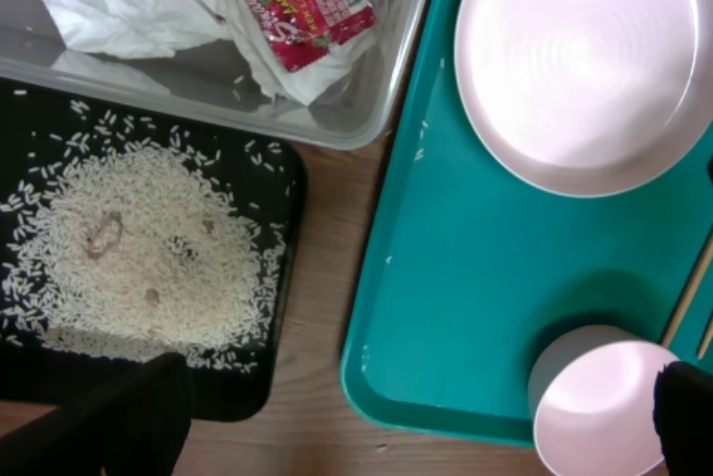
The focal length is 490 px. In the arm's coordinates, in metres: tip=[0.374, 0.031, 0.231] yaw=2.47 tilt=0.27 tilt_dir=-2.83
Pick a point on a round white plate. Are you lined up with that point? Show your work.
Round white plate: at (595, 36)
Going straight down, the gripper lands at: (370, 180)
Offset right in the picture ≈ 0.149 m
Offset up in the picture ≈ 0.095 m
Picture right, in the arm's axes = (cos(yaw), sin(yaw)) = (cos(2.47), sin(2.47)) = (-0.783, 0.622)
Picture up, in the arm's axes = (-sin(yaw), cos(yaw)) = (-0.622, -0.783)
Move = offset right * picture right + offset up * picture up = 0.149 * (-0.783, 0.622) + 0.095 * (-0.622, -0.783) = (-0.176, 0.018) m
Goal = tip + move = (0.374, 0.031) + (-0.176, 0.018) = (0.198, 0.049) m
Length of the move = sqrt((-0.176)^2 + 0.018^2) = 0.177 m
Lined up (within 0.02 m)? 0.177 >= 0.02, so no
